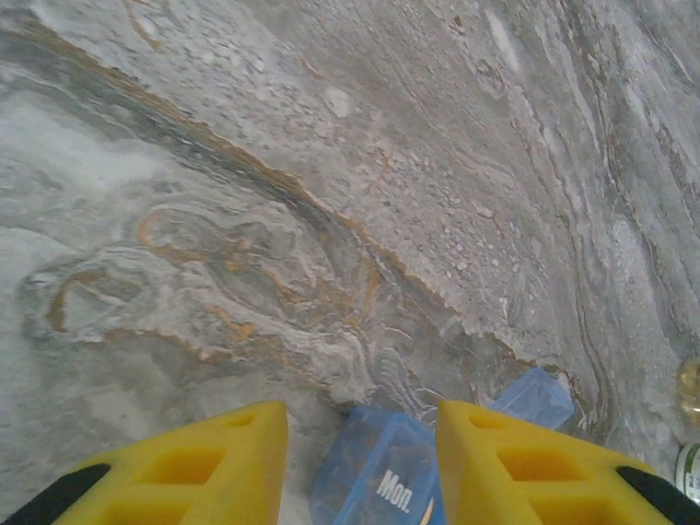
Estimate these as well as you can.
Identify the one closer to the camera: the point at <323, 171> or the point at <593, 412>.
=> Pretty sure it's the point at <323, 171>.
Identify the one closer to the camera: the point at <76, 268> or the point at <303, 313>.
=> Pretty sure it's the point at <76, 268>.
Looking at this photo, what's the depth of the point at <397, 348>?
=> It's about 15.7cm away.
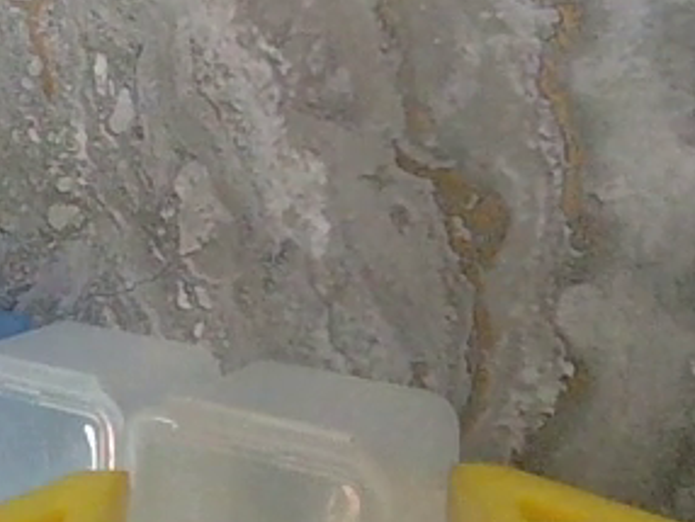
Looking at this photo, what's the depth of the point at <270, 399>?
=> It's about 9.5cm away.
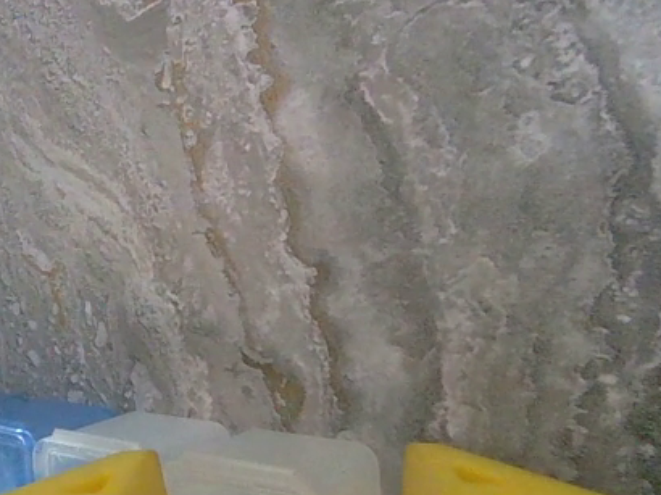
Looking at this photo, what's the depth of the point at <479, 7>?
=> It's about 9.1cm away.
